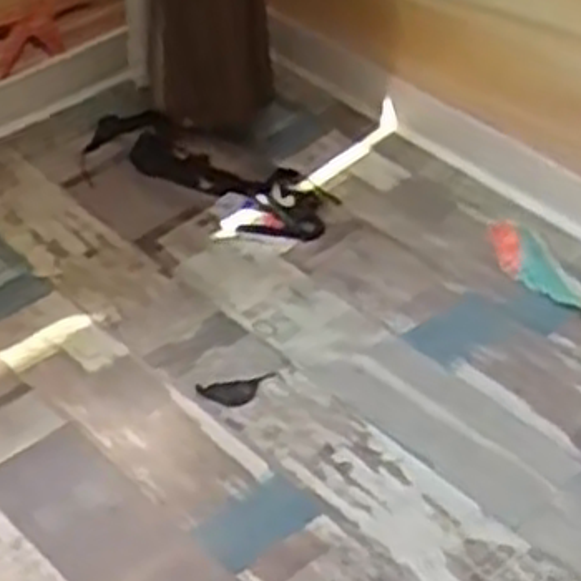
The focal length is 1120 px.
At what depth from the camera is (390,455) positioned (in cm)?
155.3

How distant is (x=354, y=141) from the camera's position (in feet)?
6.65

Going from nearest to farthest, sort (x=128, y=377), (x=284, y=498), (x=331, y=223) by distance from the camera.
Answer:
1. (x=284, y=498)
2. (x=128, y=377)
3. (x=331, y=223)

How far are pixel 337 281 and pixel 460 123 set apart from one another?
14.69 inches

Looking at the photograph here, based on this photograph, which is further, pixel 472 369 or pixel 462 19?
pixel 462 19

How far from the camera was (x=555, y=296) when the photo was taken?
5.707ft

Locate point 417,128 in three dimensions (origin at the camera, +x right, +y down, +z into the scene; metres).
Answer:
(0.221, -0.280, 2.004)

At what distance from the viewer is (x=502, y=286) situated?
1.76 meters

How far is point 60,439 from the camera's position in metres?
1.56

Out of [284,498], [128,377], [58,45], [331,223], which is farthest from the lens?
[58,45]

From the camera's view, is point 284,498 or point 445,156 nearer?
point 284,498

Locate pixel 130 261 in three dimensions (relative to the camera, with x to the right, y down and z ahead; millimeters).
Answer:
(-258, -46, 1804)

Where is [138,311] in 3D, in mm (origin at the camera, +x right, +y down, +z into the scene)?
(-240, 33, 1764)

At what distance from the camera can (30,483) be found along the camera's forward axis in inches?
59.42

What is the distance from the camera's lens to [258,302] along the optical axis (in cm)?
175.7

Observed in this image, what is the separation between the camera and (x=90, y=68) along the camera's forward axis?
6.862ft

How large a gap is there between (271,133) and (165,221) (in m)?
0.29

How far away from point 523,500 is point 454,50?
2.674 ft

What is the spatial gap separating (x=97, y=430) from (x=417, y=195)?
0.71 m

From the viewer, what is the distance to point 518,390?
1.62 metres

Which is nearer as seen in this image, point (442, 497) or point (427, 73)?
point (442, 497)

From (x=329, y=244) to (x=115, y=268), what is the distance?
1.153 feet

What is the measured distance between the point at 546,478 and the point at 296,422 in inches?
13.87
